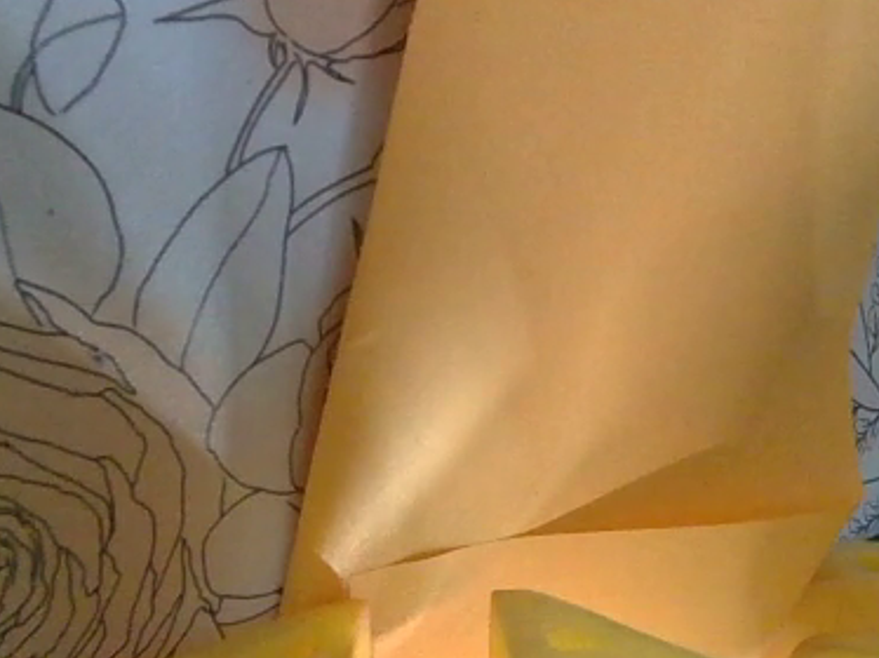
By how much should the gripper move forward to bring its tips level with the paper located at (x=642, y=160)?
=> 0.031 m
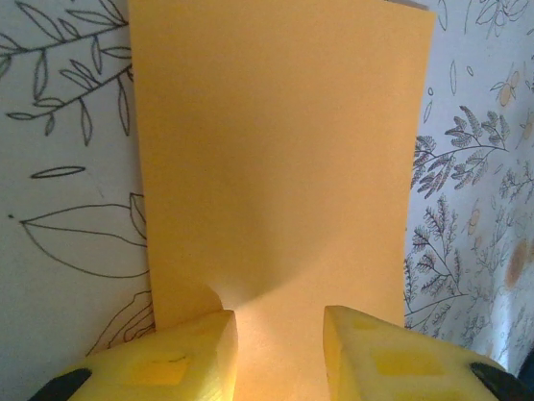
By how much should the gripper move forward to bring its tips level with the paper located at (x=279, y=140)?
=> 0.016 m
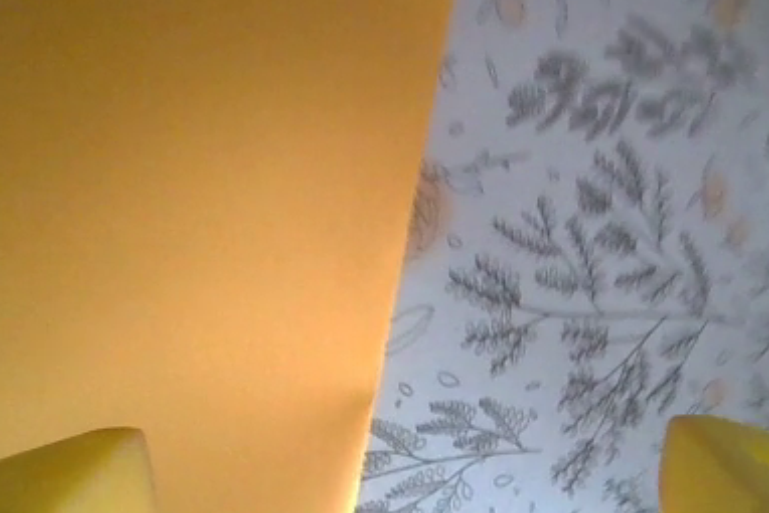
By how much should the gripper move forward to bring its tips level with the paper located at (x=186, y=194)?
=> 0.081 m
